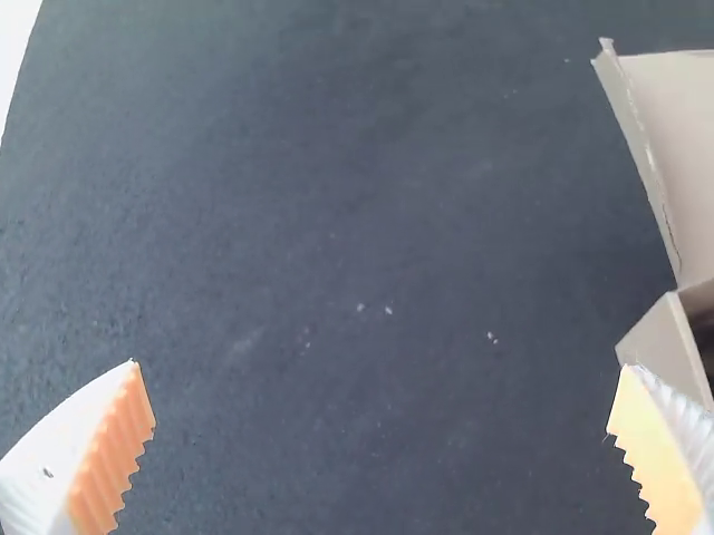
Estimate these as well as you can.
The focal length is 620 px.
distance from the surface at (463, 113) to the surface at (587, 207), in mm? Return JSON.
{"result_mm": 107}

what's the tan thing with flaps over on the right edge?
it looks like a cardboard box.

I'm wondering how far the mat at (335, 223) is from the surface at (291, 55). [mm] Return JSON.
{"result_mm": 156}

Tell me if the mat at (335, 223) is nearer to the camera than 660 mm. Return JSON.
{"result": true}

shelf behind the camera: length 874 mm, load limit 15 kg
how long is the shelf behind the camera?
the shelf is 874 mm long.

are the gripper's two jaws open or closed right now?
open, wide apart

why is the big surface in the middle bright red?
it isn't red, it's a dark grey-blue colour.

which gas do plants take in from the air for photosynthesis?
carbon dioxide

